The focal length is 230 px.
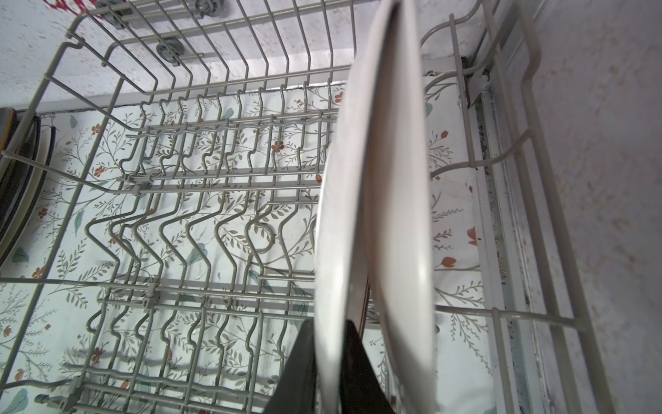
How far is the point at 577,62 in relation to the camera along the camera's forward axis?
17.3cm

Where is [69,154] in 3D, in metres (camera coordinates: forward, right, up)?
(0.340, -0.381, 0.064)

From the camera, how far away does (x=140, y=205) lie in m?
0.283

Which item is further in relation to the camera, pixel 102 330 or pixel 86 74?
pixel 86 74

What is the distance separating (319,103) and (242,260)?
0.598 feet

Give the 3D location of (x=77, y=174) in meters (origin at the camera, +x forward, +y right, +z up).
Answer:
(0.325, -0.353, 0.035)

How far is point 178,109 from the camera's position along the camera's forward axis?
31.9 centimetres

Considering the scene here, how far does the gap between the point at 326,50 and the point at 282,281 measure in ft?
0.841

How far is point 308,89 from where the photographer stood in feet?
0.907

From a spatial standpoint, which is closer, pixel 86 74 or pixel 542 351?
pixel 542 351

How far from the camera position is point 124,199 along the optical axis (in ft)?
0.958

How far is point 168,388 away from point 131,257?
137 mm

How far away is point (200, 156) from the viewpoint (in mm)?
286

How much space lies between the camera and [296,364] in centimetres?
6.8

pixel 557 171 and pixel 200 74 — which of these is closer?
pixel 557 171

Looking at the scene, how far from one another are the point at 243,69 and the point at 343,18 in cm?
14.2

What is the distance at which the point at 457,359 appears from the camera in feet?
0.582
